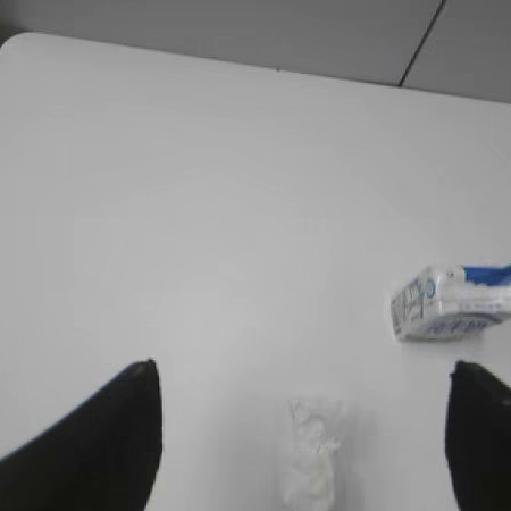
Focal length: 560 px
Operator: Tell me how to nudge the arm so it's aiming right at the crumpled tissue near (315, 477). Use inches.
Robot: Right by 0.5 in, down by 9.1 in.
Operator: how far forward must the claw go to be level with the crumpled tissue near (315, 477)
Use inches.
Robot: 9.0 in.
